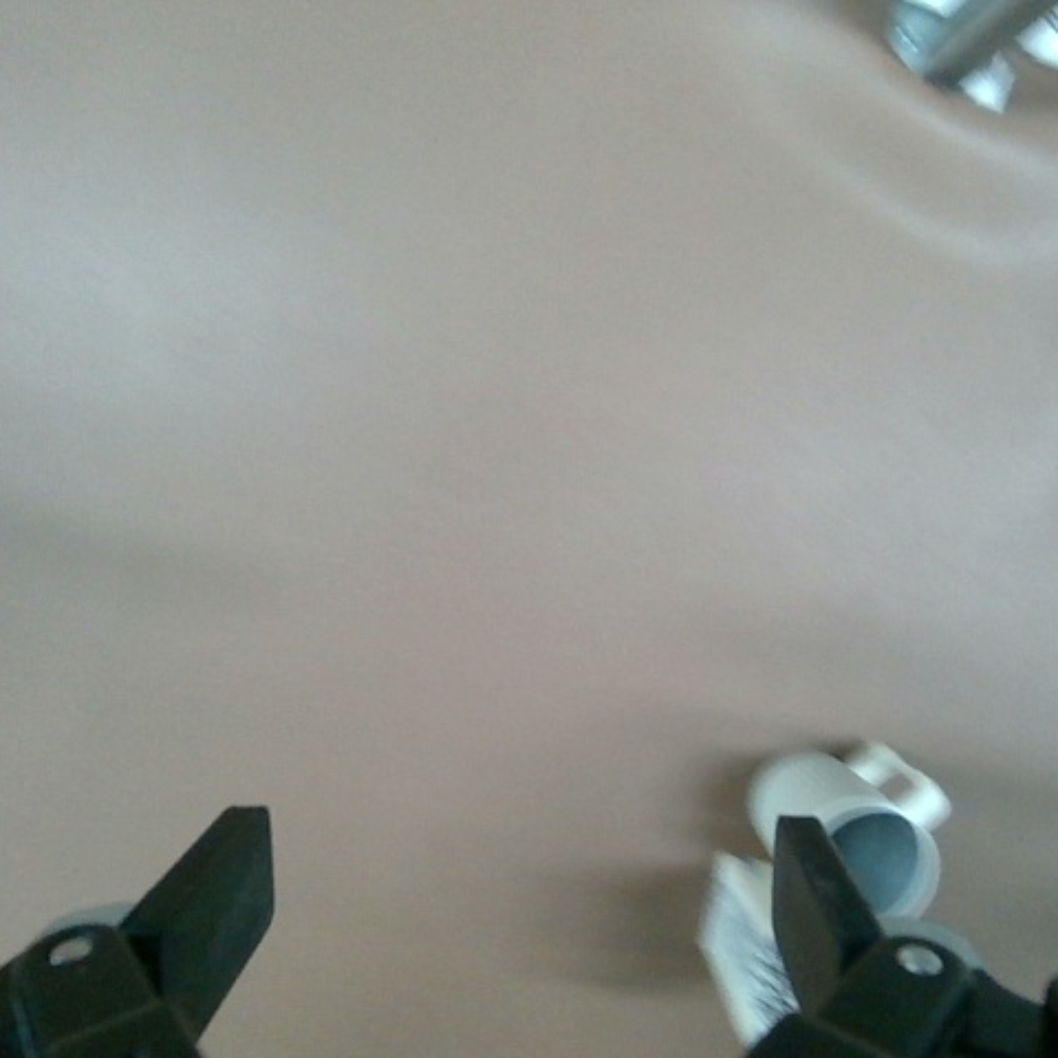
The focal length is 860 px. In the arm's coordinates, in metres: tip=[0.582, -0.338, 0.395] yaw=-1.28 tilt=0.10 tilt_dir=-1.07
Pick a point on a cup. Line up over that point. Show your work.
Cup: pixel (876, 805)
Going straight down, the gripper lands at: (506, 593)
Offset right in the picture ≈ 0.213 m
Offset up in the picture ≈ -0.120 m
Picture right, in the arm's axes = (cos(yaw), sin(yaw)) = (cos(-1.28), sin(-1.28)) = (0.287, -0.958)
Picture up, in the arm's axes = (-sin(yaw), cos(yaw)) = (0.958, 0.287)
Move = offset right × picture right + offset up × picture up = 0.213 × (0.287, -0.958) + (-0.120) × (0.958, 0.287) = (-0.054, -0.238) m
Target = tip + move = (0.582, -0.338) + (-0.054, -0.238) = (0.528, -0.576) m
Length of the move = √((-0.054)² + (-0.238)²) = 0.244 m
Lined up to begin with (within 0.02 m)? 0.244 ≥ 0.02, so no
